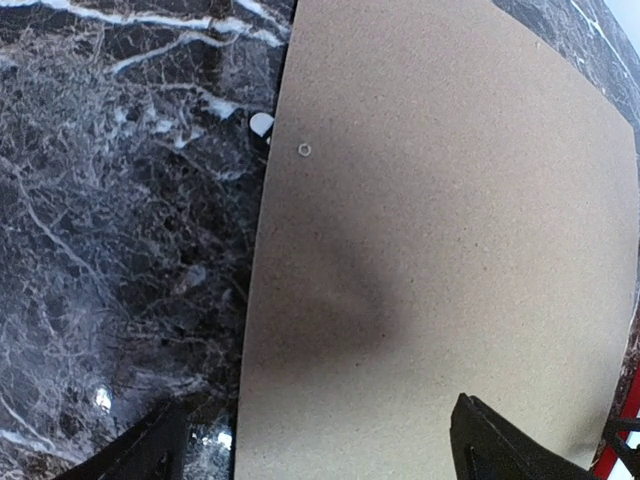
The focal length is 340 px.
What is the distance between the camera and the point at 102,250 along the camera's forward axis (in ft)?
0.296

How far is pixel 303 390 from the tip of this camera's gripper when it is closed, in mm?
18

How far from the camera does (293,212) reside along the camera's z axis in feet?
0.356

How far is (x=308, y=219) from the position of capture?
110mm

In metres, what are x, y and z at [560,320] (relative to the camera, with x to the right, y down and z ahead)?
(0.142, 0.045, 0.157)

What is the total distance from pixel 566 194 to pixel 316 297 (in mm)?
157

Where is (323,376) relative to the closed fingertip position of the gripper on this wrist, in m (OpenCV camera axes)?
(0.002, -0.008, 0.019)

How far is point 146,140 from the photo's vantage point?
94mm

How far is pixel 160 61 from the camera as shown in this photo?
9.4cm

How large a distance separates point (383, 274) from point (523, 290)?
8.3cm

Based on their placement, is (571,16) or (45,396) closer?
(45,396)

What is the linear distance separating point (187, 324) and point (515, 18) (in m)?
0.232

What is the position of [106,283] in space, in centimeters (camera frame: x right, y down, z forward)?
(-6.2, 1.3, 9.0)

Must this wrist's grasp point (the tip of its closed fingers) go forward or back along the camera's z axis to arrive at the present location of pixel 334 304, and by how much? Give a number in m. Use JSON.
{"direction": "forward", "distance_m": 0.021}

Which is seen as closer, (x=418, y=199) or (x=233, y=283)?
(x=233, y=283)

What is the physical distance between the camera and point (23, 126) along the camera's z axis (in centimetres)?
8.0

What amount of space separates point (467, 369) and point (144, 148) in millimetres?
152

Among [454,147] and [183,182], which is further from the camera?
[454,147]

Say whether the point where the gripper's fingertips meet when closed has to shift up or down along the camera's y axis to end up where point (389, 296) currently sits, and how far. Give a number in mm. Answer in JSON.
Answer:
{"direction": "up", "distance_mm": 34}

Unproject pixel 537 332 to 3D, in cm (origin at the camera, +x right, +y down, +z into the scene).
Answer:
(11.9, 4.8, 14.9)

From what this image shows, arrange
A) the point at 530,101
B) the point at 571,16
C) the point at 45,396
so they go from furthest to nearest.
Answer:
the point at 571,16, the point at 530,101, the point at 45,396

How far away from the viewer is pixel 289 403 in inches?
4.21

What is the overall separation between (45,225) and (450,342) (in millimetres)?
154

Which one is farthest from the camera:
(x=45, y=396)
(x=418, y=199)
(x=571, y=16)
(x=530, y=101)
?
(x=571, y=16)

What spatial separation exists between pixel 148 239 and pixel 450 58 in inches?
5.59

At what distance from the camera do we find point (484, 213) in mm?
134

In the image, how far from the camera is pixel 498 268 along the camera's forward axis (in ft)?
0.451
